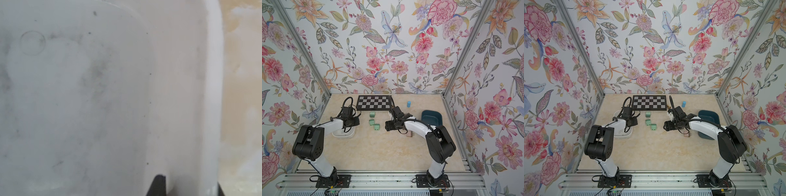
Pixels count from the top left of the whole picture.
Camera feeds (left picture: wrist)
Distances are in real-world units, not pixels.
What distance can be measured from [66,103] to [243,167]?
105 millimetres

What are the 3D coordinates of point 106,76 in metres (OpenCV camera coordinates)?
(-0.012, -0.012, 0.127)

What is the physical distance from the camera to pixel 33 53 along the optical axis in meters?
0.127

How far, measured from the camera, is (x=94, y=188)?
0.128 metres

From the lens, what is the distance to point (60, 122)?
0.128 metres

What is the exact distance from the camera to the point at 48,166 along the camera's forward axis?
0.129 m

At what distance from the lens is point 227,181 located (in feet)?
0.409

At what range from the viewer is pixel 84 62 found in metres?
0.127

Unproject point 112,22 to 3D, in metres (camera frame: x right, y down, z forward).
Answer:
(-0.010, -0.040, 0.126)

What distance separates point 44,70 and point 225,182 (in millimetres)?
115

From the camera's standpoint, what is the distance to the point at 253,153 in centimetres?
12.4

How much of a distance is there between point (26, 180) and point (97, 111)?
0.044 meters

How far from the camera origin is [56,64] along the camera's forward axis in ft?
0.418

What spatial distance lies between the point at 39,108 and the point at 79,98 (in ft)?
0.062
